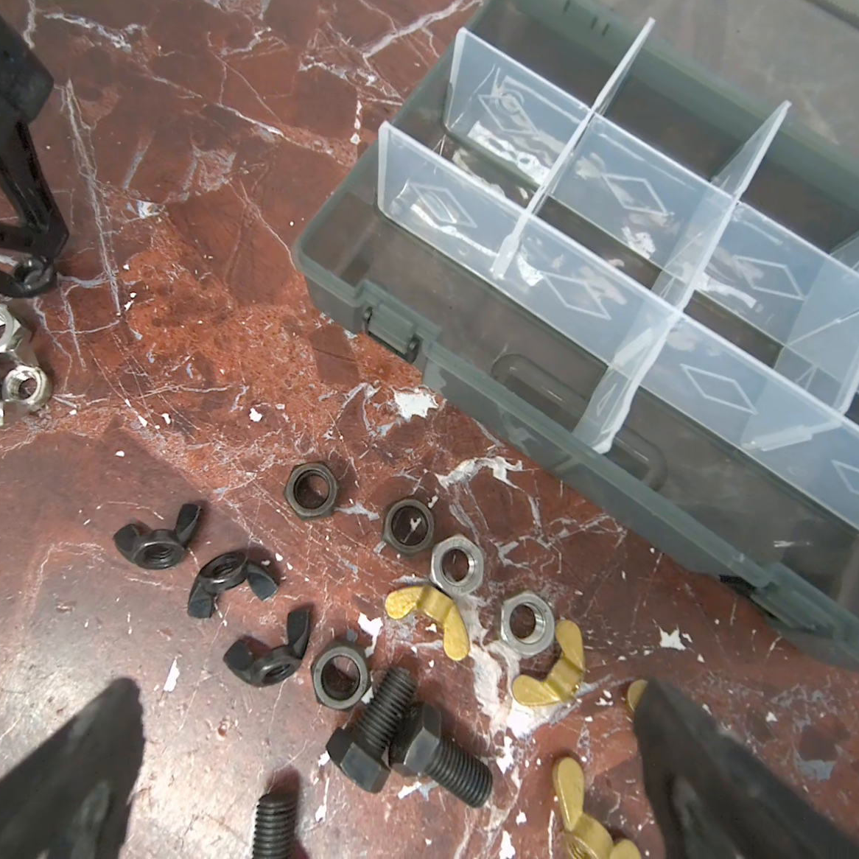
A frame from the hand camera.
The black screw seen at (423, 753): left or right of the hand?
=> right
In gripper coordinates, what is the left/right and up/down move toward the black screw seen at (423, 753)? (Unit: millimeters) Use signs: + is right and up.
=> 18, -106
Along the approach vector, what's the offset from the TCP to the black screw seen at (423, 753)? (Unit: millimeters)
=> 56
